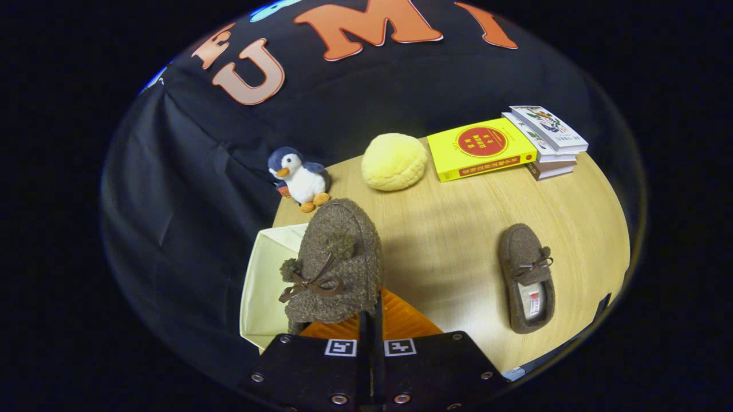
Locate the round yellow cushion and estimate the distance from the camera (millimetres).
(394, 161), 391 millimetres

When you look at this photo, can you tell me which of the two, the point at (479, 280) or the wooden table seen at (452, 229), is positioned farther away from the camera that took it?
the wooden table seen at (452, 229)

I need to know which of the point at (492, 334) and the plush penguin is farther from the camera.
the plush penguin

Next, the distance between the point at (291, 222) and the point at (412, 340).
584 millimetres

